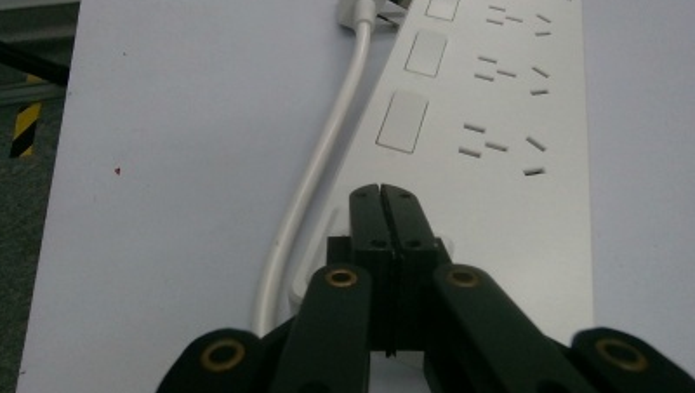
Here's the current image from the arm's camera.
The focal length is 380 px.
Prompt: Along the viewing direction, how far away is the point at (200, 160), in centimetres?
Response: The depth is 15.9 cm.

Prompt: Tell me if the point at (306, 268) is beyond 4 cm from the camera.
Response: Yep.

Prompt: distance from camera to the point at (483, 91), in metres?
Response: Its depth is about 0.157 m.

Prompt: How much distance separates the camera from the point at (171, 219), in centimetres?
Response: The point at (171, 219) sits about 14.3 cm away.

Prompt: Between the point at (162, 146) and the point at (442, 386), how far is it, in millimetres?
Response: I get 146 mm.

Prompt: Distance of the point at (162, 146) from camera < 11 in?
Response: Yep.

